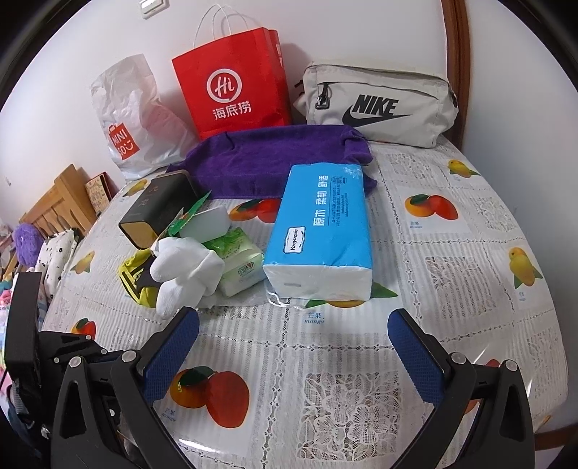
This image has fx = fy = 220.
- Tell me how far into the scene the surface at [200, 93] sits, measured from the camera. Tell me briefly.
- I'd estimate 15.3 inches.
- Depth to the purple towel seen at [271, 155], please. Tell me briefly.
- 16.1 inches.
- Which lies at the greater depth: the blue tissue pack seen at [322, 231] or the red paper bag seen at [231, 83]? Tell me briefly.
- That would be the red paper bag.
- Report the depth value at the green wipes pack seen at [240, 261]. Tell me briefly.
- It's roughly 8.5 inches from the lens.
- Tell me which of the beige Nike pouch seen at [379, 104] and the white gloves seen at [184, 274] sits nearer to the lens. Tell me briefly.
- the white gloves
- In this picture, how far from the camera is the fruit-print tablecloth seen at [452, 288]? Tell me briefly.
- 7.1 inches.
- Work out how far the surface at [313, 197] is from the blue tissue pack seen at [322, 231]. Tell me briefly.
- ~1.8 inches
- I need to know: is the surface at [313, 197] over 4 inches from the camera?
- yes
